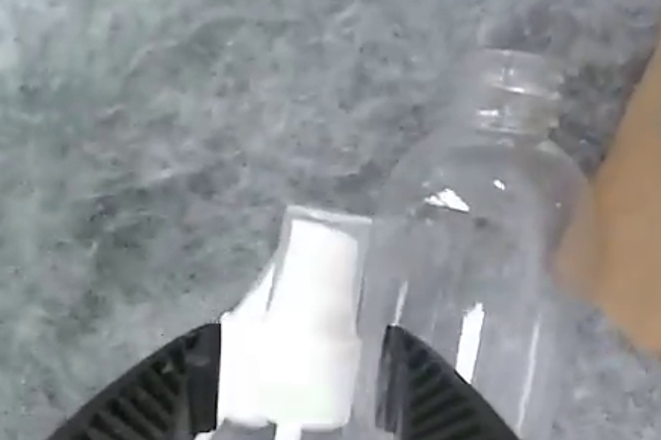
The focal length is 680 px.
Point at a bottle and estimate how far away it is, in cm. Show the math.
Pixel: (471, 268)
Endpoints: (377, 214), (592, 271)
Size in pixels = √((592 − 377)² + (271 − 214)²) = 222 px
True size ≈ 4.8 cm
Distance from the camera = focal length × true size ÷ size in pixels = 680 × 4.8 ÷ 222 = 14.7 cm
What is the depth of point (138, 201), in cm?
15.9
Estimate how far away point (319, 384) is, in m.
0.136
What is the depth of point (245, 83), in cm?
15.1
